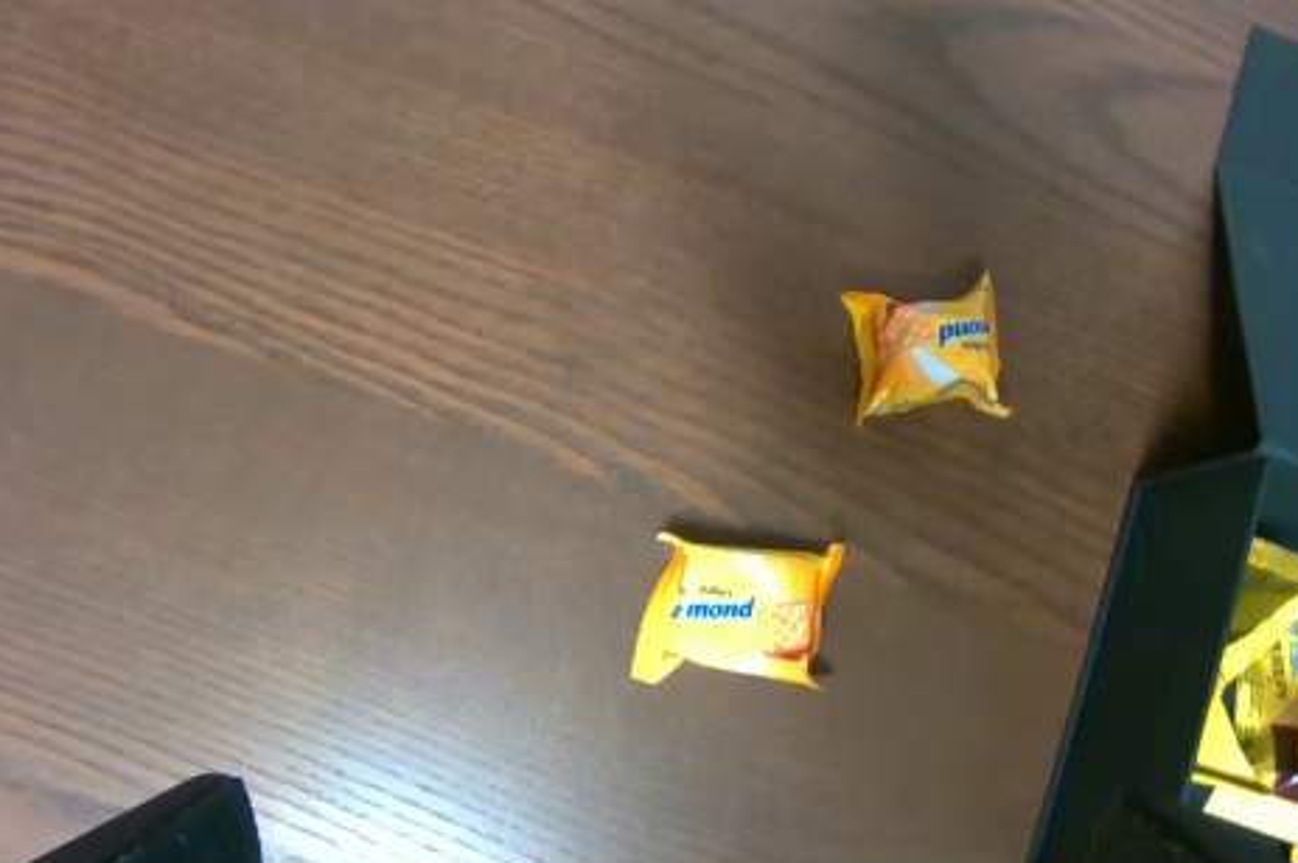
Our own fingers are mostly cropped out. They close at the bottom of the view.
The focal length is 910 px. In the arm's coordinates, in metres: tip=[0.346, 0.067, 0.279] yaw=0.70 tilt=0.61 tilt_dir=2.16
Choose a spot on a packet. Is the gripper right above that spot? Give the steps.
Packet: at (733, 617)
Where the gripper would land: (607, 689)
Gap right in the image ≈ 0.049 m
Gap up in the image ≈ 0.030 m
Image right, in the arm's axes = (cos(yaw), sin(yaw)) = (cos(0.70), sin(0.70)) = (0.765, 0.644)
Image up, in the arm's axes = (-sin(yaw), cos(yaw)) = (-0.644, 0.765)
Move = gap right * image right + gap up * image up = 0.049 * (0.765, 0.644) + 0.030 * (-0.644, 0.765) = (0.018, 0.055) m
New position = tip + move = (0.346, 0.067) + (0.018, 0.055) = (0.364, 0.122) m
Distance to move = sqrt(0.018^2 + 0.055^2) = 0.058 m
Lined up (within 0.02 m)? 0.058 >= 0.02, so no
